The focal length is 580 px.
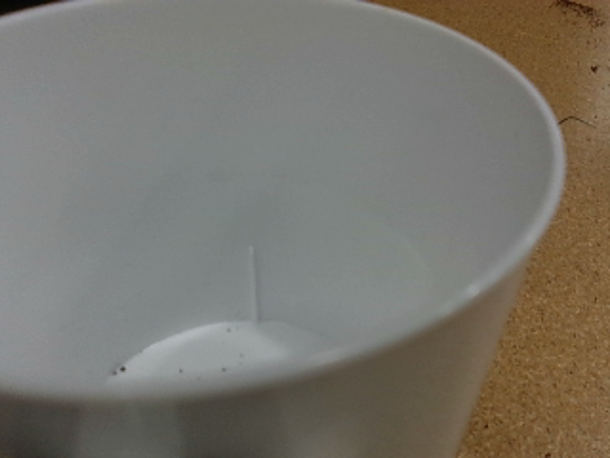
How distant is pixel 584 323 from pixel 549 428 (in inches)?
2.35

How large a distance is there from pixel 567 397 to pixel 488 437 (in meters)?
0.04

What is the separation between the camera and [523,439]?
0.22 metres

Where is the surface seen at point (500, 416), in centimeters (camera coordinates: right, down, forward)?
(7.1, 7.2, 22.6)

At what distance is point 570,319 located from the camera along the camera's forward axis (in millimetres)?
263

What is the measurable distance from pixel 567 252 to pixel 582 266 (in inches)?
0.41

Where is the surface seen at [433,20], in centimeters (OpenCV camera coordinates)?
(10.6, -18.5, 52.3)

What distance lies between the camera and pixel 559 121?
15.45 inches

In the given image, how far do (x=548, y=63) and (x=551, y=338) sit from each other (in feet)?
0.92

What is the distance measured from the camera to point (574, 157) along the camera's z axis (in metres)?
0.36

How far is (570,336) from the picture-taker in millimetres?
255

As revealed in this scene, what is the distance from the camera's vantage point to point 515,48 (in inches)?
18.85

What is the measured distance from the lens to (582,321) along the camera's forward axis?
0.858 ft

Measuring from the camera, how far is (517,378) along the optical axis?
0.24 m

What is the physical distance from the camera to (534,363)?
0.24 meters

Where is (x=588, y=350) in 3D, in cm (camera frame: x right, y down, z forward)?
(11.6, 5.2, 25.0)
